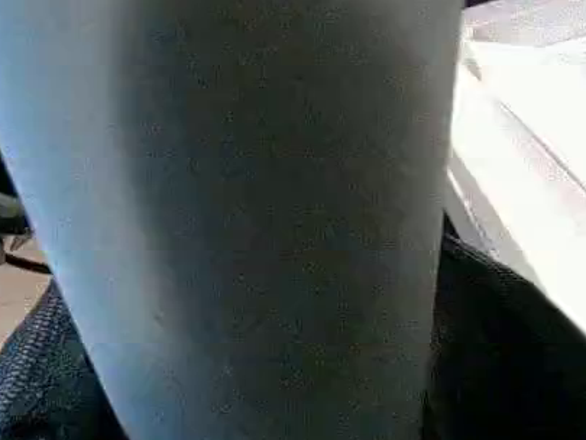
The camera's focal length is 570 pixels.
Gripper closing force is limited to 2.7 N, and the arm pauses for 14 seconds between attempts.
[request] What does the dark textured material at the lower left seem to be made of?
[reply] Woven or mesh fabric
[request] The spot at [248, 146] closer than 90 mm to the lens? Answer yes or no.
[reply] yes
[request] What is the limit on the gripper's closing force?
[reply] 2.7 N
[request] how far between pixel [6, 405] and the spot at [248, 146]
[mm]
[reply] Roughly 41 mm in a straight line.
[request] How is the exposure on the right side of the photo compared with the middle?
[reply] The right side is very bright and washed out, while the middle is in shadow.
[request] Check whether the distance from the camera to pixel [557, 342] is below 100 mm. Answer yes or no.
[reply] yes
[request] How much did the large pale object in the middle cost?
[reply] Can't tell from the photo
